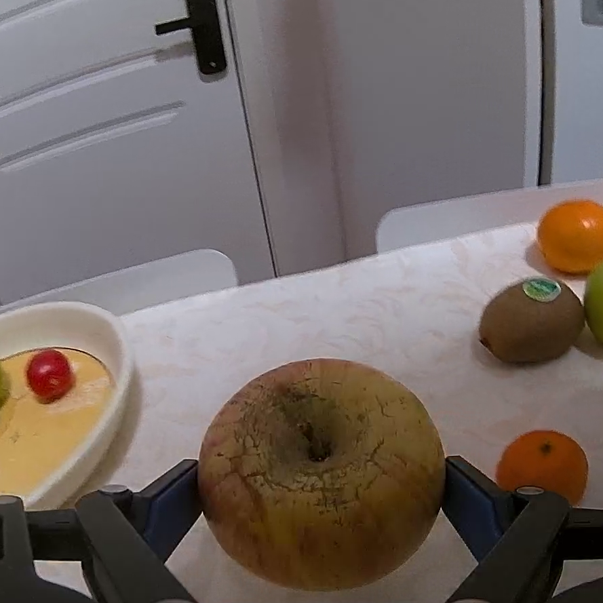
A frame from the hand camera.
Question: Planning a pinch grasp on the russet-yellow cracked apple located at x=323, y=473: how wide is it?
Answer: around 65 millimeters

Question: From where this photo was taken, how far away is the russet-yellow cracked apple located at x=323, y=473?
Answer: around 121 millimeters

